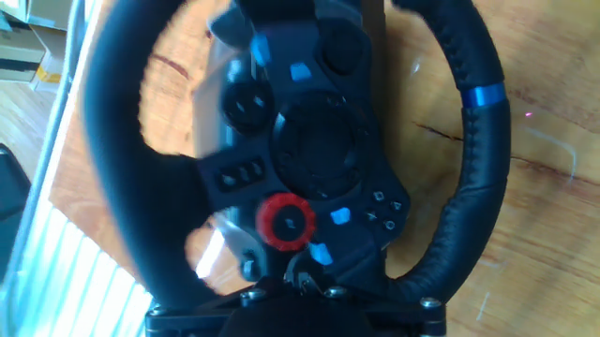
Operator: Calculate the distance from the red knob near 286,222 to the hub near 309,159.
Robot: About 0.042 m.
Operator: Guess how far the hub near 309,159 is from the lens.
Robot: About 0.267 m.
Operator: In this picture, how far from the camera is the red knob near 286,222?
Robot: About 0.256 m.
Operator: Of the spot at 507,251 and the spot at 188,212, which one is farther from the camera?
Robot: The spot at 507,251.
Operator: Of the spot at 520,146 and the spot at 278,123, which is a longer way from the camera?
Robot: The spot at 520,146.
Operator: For this image, is the camera closer to the spot at 107,221 or not, when compared with the spot at 279,36? Reply YES or NO.
Robot: NO.
